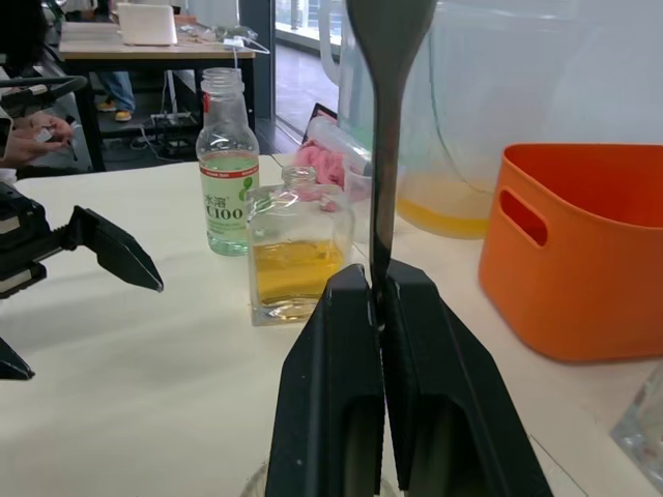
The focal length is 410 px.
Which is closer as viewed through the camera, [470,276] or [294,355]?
[294,355]

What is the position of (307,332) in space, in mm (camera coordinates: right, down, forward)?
(-4, 16, 73)

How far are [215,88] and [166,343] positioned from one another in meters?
0.24

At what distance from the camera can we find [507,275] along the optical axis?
0.39 metres

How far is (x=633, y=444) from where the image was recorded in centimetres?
28.3

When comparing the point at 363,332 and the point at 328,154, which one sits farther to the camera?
the point at 328,154

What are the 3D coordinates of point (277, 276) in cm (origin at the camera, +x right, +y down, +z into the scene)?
(-4.7, 2.8, 36.1)

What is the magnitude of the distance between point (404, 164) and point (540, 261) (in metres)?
0.26

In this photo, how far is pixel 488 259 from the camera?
1.383 feet

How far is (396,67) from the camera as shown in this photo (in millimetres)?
78

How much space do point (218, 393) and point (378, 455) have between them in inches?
10.86

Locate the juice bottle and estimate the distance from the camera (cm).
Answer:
(229, 164), 41.2 cm

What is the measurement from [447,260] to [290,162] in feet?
1.15

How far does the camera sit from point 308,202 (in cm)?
34.7

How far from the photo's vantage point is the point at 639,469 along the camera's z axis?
28.1 cm

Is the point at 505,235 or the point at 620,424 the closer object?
the point at 620,424

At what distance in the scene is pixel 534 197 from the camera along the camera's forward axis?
0.34m

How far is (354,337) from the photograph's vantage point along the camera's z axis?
0.216 feet
